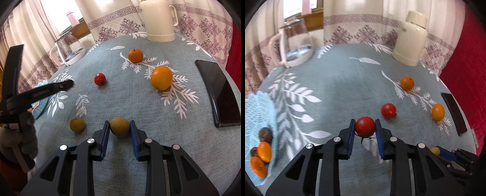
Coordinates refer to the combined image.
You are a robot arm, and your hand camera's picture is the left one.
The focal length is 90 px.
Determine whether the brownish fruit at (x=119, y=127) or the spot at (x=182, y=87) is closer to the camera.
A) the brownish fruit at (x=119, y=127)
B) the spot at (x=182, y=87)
A)
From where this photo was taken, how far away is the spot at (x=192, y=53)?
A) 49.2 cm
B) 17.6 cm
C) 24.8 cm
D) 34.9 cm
B)
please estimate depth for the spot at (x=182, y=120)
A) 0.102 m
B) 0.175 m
A)
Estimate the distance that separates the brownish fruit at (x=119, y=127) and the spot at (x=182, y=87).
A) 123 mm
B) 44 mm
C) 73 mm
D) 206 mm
A)
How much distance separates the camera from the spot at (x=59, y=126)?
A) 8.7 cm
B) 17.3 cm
B)
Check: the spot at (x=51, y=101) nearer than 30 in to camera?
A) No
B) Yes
B)
